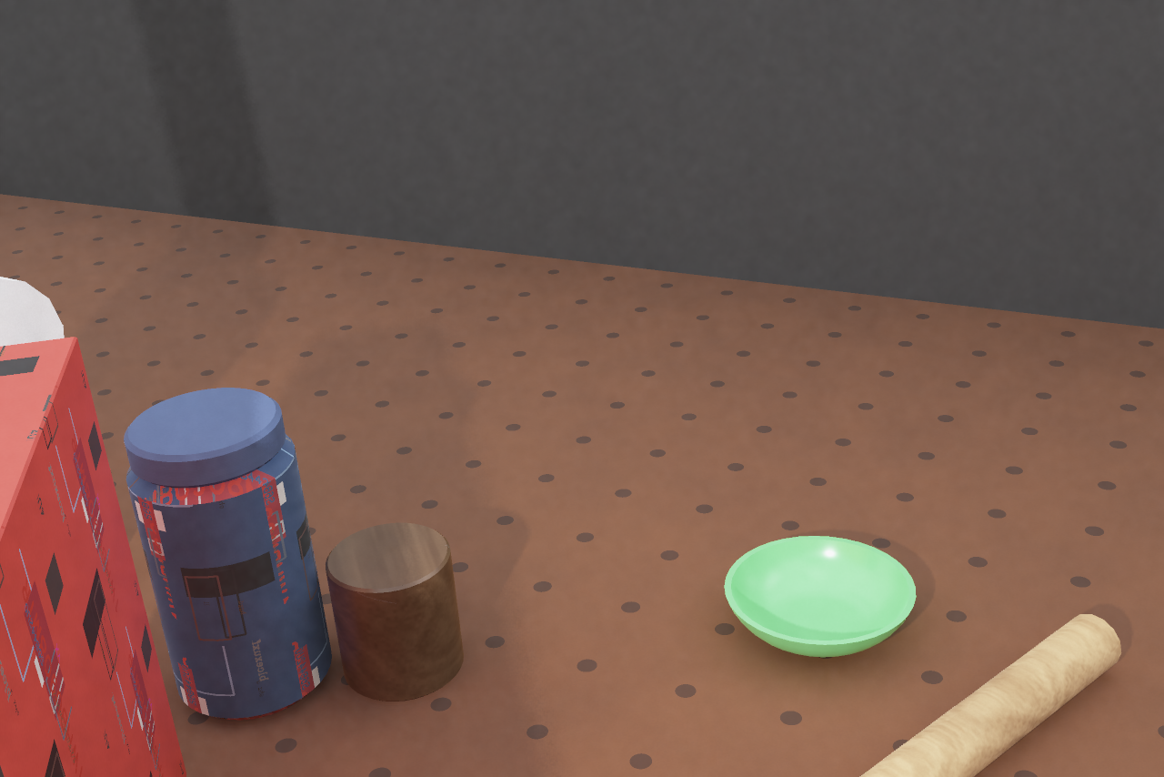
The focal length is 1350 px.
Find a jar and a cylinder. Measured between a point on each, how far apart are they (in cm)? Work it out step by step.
Jar: at (228, 551), depth: about 54.5 cm
Cylinder: at (396, 610), depth: about 57.1 cm
Gap across the image: about 7.0 cm
Depth gap = 57.1 - 54.5 = 2.6 cm
Total distance = sqrt(gap across the image^2 + depth gap^2) = sqrt(7.0^2 + 2.6^2) = 7.5 cm
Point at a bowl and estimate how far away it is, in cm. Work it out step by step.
Location: (819, 595)
Edge pixels: (726, 596), (915, 596)
Apparent span = 915 - 726 = 189 px
Real span: about 8.4 cm
Depth = focal length * real span / apparent span = 1350 * 8.4 / 189 = 60.0 cm
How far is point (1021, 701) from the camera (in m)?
0.533
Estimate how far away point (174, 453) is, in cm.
53.0
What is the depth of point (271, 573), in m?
0.559
